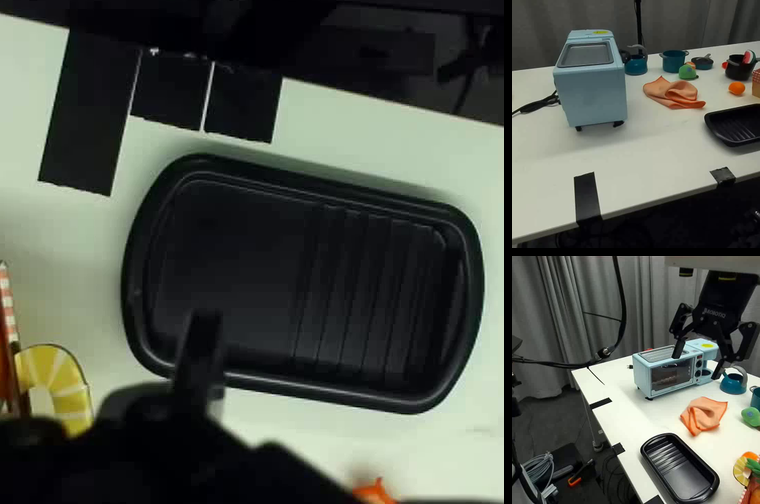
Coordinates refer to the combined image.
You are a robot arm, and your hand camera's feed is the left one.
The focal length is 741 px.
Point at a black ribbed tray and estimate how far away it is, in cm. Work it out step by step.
Position in the image: (304, 284)
Endpoints: (124, 255), (482, 314)
Span in pixels = sqrt((482 - 124)**2 + (314 - 255)**2) = 363 px
Actual span ~ 25.9 cm
Distance from the camera = focal length * actual span / span in pixels = 741 * 25.9 / 363 = 52.9 cm
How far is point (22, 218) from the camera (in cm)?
50.4
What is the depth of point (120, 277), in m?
0.516
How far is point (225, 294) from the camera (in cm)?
51.9
